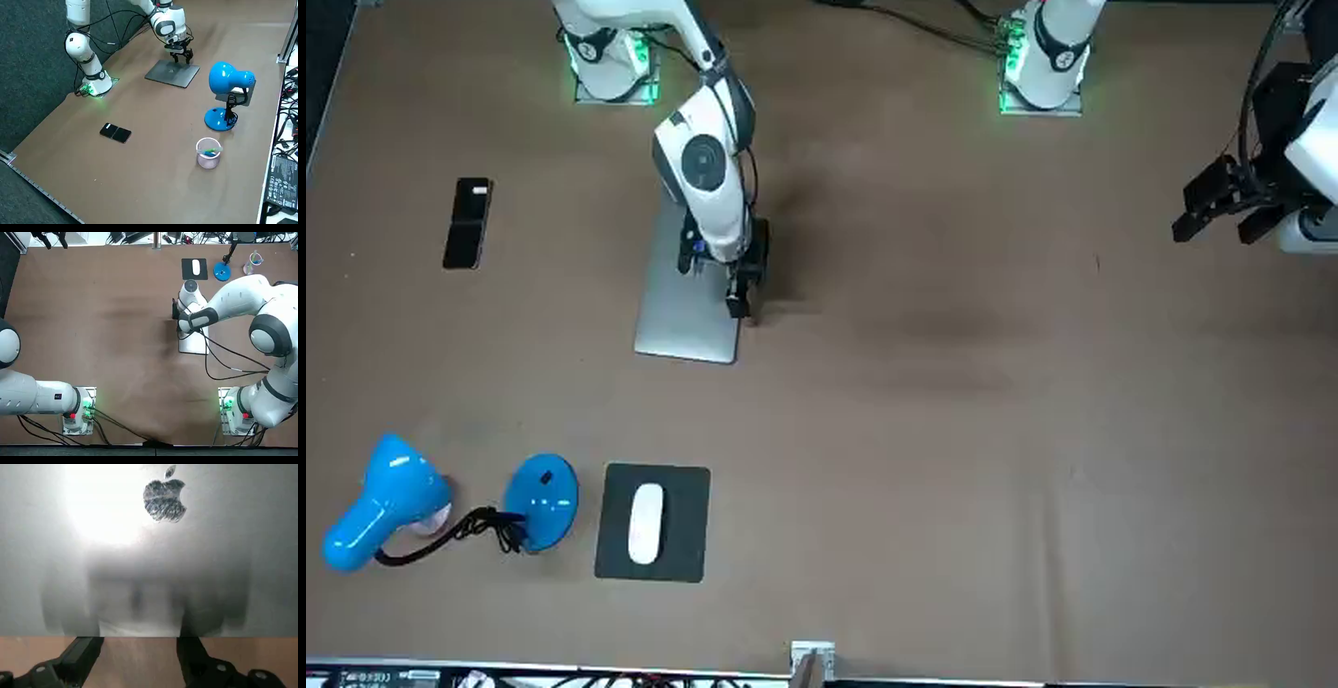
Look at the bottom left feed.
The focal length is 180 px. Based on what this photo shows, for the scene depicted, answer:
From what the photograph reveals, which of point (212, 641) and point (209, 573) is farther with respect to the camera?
point (212, 641)

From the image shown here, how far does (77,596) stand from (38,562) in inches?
1.30

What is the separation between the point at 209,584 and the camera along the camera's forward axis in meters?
0.118

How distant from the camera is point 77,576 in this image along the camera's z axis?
0.395ft

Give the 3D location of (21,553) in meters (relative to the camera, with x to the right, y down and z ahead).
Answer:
(-0.085, -0.016, 0.118)

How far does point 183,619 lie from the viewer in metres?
0.126

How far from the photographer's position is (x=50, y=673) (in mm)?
84

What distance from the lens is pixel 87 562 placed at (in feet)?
0.384

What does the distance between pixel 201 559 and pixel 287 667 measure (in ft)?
0.390

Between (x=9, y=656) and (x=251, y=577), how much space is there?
0.647 feet

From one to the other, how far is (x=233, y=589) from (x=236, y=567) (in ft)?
0.048

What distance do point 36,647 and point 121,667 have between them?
0.072 metres

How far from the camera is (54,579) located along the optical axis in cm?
12.2

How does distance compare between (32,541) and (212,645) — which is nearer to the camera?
(32,541)

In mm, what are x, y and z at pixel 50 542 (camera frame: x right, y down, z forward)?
(-64, -23, 114)

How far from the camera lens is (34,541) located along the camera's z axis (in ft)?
0.376

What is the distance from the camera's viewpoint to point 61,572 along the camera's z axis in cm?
12.0

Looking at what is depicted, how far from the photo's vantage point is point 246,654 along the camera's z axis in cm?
14.3

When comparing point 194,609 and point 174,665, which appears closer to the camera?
point 194,609

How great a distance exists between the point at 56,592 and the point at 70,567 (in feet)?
0.074

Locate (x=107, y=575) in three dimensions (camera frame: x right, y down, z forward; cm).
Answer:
(-2.8, -0.2, 11.9)
